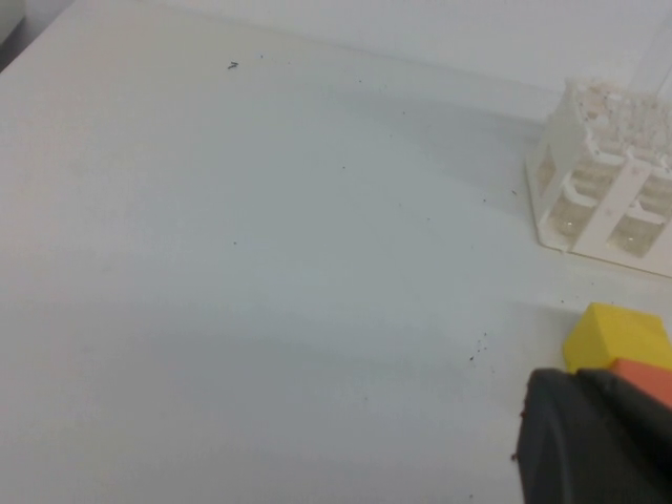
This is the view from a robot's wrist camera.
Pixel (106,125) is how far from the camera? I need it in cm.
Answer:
About 39.2 cm.
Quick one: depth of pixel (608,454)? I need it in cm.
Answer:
About 8.3 cm.
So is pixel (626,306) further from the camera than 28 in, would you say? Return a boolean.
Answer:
False
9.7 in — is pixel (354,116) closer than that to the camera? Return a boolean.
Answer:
False
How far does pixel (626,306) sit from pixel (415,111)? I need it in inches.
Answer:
About 8.5 in.
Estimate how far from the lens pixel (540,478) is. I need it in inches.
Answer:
About 3.9 in.
